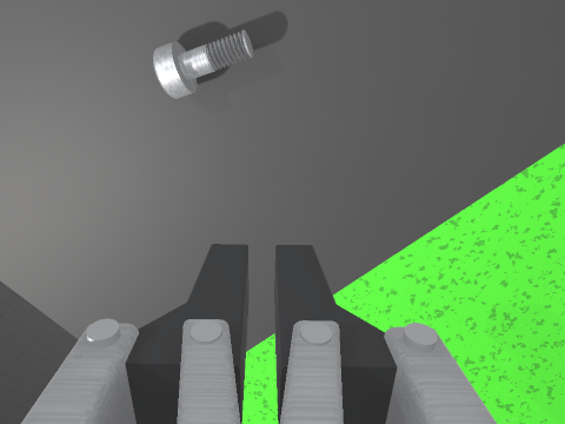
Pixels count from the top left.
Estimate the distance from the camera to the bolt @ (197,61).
~17.3 cm
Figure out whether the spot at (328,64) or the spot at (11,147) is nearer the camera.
The spot at (328,64)
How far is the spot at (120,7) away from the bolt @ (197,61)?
~4.8 cm
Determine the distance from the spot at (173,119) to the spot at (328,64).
~8.0 cm
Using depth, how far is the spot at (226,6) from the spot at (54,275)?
~19.6 cm
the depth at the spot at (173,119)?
~20.3 cm
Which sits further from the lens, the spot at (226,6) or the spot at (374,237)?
The spot at (374,237)
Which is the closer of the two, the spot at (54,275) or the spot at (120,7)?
The spot at (120,7)
